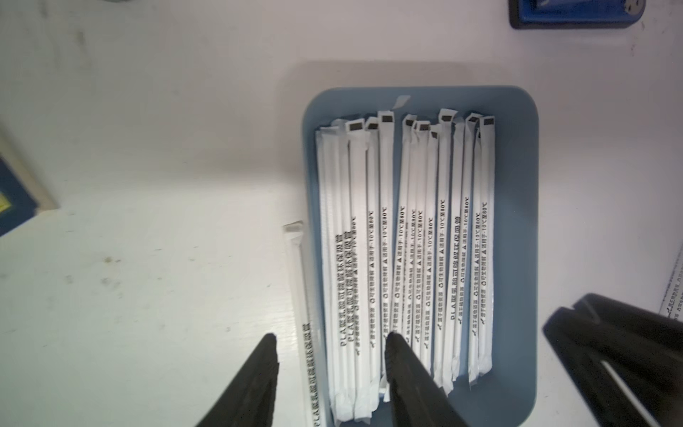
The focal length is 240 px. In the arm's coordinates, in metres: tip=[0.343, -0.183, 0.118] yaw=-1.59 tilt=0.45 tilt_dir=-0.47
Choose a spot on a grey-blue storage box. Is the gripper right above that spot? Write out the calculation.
Grey-blue storage box: pixel (518, 221)
Spot straight below the gripper: (311, 265)
Gap right in the picture ≈ 0.189 m
Gap up in the picture ≈ 0.032 m
Picture right, in the arm's axes = (cos(yaw), sin(yaw)) = (cos(-1.59), sin(-1.59)) = (-0.019, -1.000)
Picture up, in the arm's axes = (-sin(yaw), cos(yaw)) = (1.000, -0.019)
Move = gap right × picture right + gap up × picture up = 0.189 × (-0.019, -1.000) + 0.032 × (1.000, -0.019) = (0.028, -0.190) m
New position = tip + move = (0.343, -0.183) + (0.028, -0.190) = (0.371, -0.373) m
Distance to move = √(0.028² + (-0.190)²) = 0.192 m
Lined up (within 0.02 m)? 0.192 ≥ 0.02, so no
